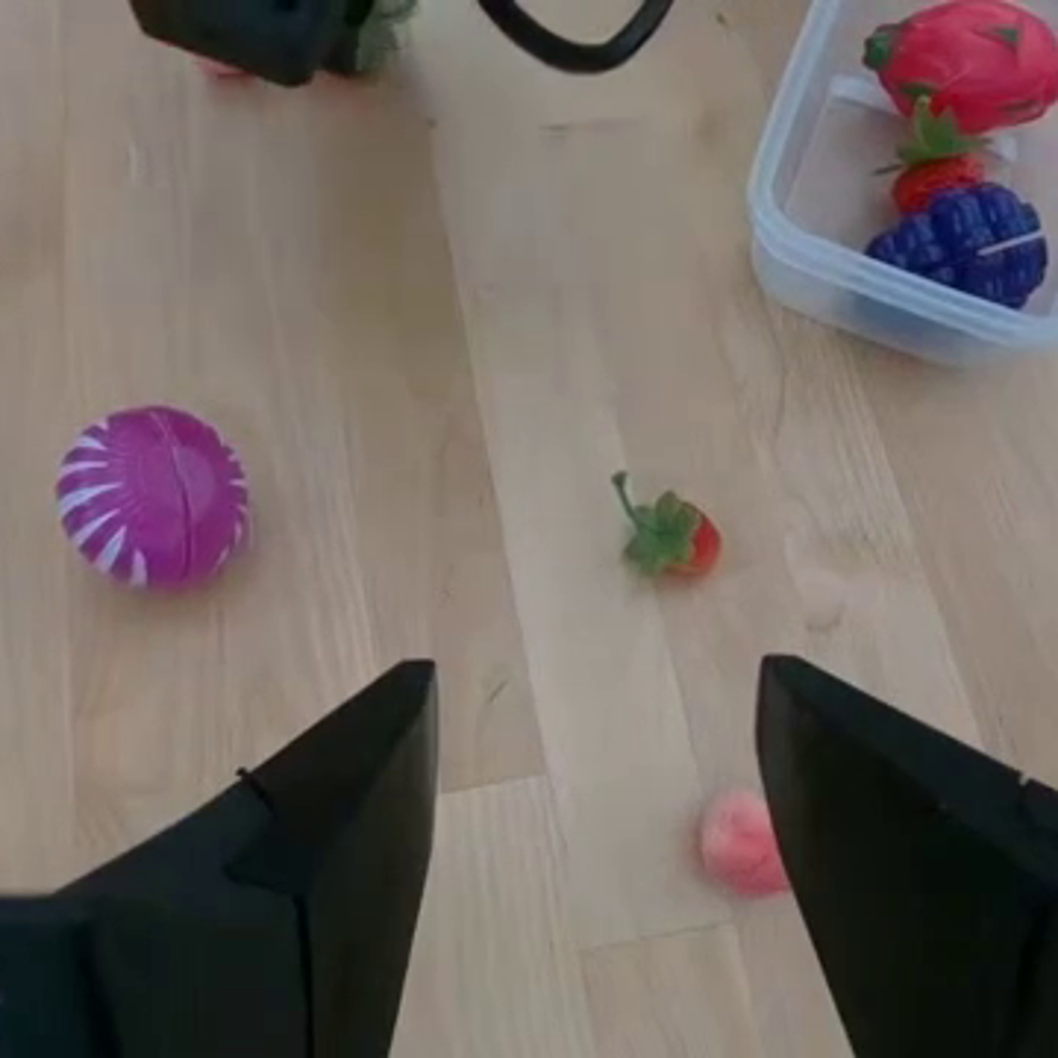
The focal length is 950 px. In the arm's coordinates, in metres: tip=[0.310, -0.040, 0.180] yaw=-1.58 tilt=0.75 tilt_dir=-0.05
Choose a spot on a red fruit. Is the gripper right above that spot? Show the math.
Red fruit: at (965, 57)
Spot straight below the gripper: (515, 837)
Gap right in the picture ~ 0.163 m
Gap up in the picture ~ 0.273 m
Picture right, in the arm's axes = (cos(yaw), sin(yaw)) = (cos(-1.58), sin(-1.58)) = (-0.009, -1.000)
Picture up, in the arm's axes = (-sin(yaw), cos(yaw)) = (1.000, -0.009)
Move = gap right * picture right + gap up * picture up = 0.163 * (-0.009, -1.000) + 0.273 * (1.000, -0.009) = (0.272, -0.165) m
New position = tip + move = (0.310, -0.040) + (0.272, -0.165) = (0.582, -0.205) m
Distance to move = sqrt(0.272**2 + (-0.165)**2) = 0.318 m
Lined up (within 0.02 m)? 0.318 >= 0.02, so no
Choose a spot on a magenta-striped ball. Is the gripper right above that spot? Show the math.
Magenta-striped ball: at (151, 480)
Spot straight below the gripper: (515, 837)
Gap right in the picture ~ -0.107 m
Gap up in the picture ~ 0.093 m
Picture right, in the arm's axes = (cos(yaw), sin(yaw)) = (cos(-1.58), sin(-1.58)) = (-0.009, -1.000)
Picture up, in the arm's axes = (-sin(yaw), cos(yaw)) = (1.000, -0.009)
Move = gap right * picture right + gap up * picture up = -0.107 * (-0.009, -1.000) + 0.093 * (1.000, -0.009) = (0.094, 0.106) m
New position = tip + move = (0.310, -0.040) + (0.094, 0.106) = (0.404, 0.066) m
Distance to move = sqrt(0.094**2 + 0.106**2) = 0.142 m
Lined up (within 0.02 m)? 0.142 >= 0.02, so no
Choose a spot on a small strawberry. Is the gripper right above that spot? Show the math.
Small strawberry: at (671, 548)
Spot straight below the gripper: (515, 837)
Gap right in the picture ~ 0.049 m
Gap up in the picture ~ 0.088 m
Picture right, in the arm's axes = (cos(yaw), sin(yaw)) = (cos(-1.58), sin(-1.58)) = (-0.009, -1.000)
Picture up, in the arm's axes = (-sin(yaw), cos(yaw)) = (1.000, -0.009)
Move = gap right * picture right + gap up * picture up = 0.049 * (-0.009, -1.000) + 0.088 * (1.000, -0.009) = (0.088, -0.050) m
New position = tip + move = (0.310, -0.040) + (0.088, -0.050) = (0.398, -0.090) m
Distance to move = sqrt(0.088**2 + (-0.050)**2) = 0.101 m
Lined up (within 0.02 m)? 0.101 >= 0.02, so no
